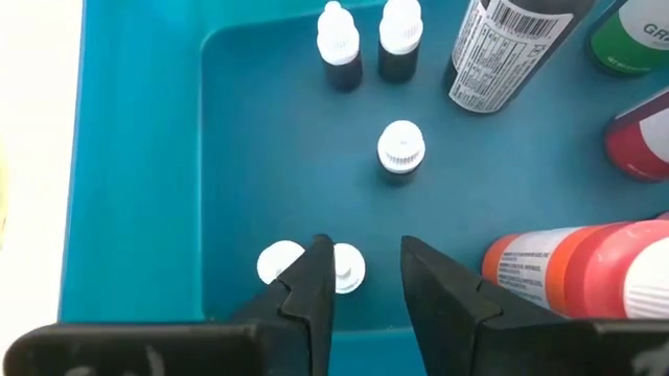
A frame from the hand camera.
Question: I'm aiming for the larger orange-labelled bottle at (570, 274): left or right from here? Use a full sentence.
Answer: Relative to the gripper, the larger orange-labelled bottle at (570, 274) is on the right.

